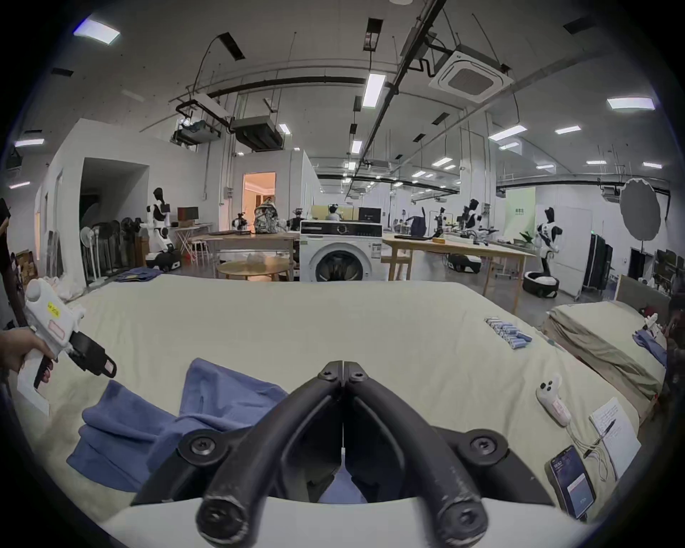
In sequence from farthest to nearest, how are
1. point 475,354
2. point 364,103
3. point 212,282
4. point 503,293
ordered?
point 364,103, point 503,293, point 212,282, point 475,354

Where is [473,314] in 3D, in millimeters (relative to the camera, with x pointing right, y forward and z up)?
(489, 646, -152)

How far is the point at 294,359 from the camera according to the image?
421 millimetres

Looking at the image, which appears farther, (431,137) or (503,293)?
(431,137)

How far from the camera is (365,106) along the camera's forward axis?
339.5cm

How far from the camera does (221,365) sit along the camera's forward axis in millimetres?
363

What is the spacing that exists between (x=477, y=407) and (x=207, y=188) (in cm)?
699.0

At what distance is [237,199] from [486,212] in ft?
26.480

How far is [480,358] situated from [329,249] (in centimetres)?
117.8

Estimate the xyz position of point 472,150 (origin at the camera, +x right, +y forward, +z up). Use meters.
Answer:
(4.256, 4.932, 4.044)

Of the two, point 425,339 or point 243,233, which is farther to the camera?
point 243,233

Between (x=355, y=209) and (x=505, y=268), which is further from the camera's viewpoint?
(x=355, y=209)

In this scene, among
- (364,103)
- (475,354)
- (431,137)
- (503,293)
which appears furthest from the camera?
(431,137)

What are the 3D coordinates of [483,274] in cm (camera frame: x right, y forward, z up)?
(312.5, 379.7, -0.3)

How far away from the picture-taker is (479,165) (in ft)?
16.438

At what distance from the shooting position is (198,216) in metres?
4.681

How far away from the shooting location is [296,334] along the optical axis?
1.704 feet

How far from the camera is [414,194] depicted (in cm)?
775.3

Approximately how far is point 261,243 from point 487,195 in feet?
22.658

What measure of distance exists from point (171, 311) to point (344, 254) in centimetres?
114.6

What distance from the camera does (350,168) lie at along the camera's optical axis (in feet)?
26.282

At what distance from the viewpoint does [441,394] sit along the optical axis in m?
0.316

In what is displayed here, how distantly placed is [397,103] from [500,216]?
5139mm
